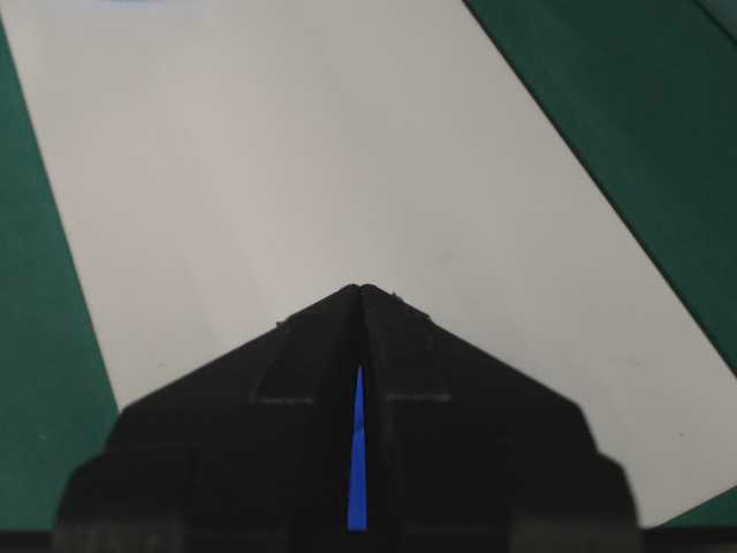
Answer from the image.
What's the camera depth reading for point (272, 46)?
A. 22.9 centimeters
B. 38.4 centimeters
B
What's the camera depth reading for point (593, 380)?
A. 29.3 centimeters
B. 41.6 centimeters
A
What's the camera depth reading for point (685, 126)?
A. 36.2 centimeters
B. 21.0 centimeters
A
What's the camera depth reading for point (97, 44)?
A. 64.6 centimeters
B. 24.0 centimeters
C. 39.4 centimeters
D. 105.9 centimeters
C
